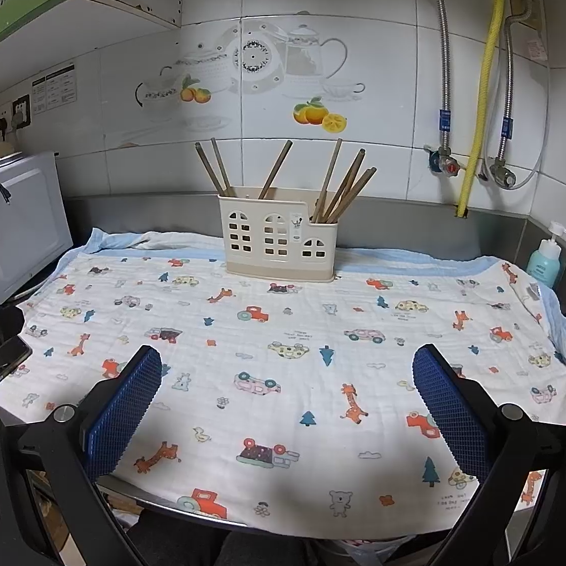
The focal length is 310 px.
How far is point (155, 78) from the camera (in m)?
0.519
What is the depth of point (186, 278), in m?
0.538
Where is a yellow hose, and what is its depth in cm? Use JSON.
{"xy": [484, 83], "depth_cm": 40.5}
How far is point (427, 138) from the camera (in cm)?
52.9
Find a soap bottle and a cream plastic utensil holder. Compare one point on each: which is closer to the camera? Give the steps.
Soap bottle: pixel (545, 263), depth ≈ 42.4 cm
Cream plastic utensil holder: pixel (278, 238), depth ≈ 50.2 cm
Comparison: 42.4 < 50.2
Closer: soap bottle
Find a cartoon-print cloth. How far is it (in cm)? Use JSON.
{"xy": [286, 352], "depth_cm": 38.5}
